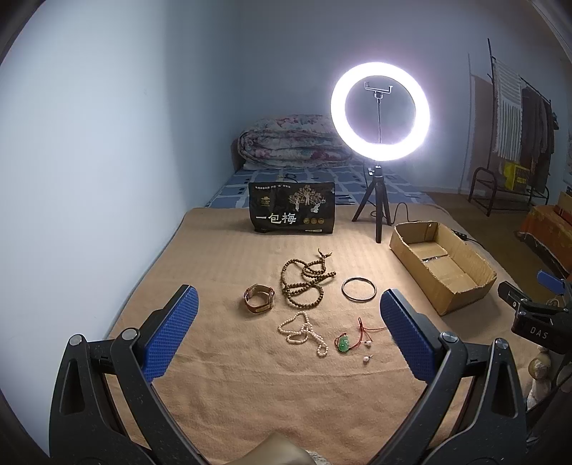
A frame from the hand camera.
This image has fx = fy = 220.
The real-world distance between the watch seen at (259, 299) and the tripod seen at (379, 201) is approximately 39.6 cm.
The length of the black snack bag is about 23.5 cm.
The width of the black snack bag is 13.6 cm.
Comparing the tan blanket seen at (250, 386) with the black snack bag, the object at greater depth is the black snack bag.
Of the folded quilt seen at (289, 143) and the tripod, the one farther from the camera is the folded quilt.
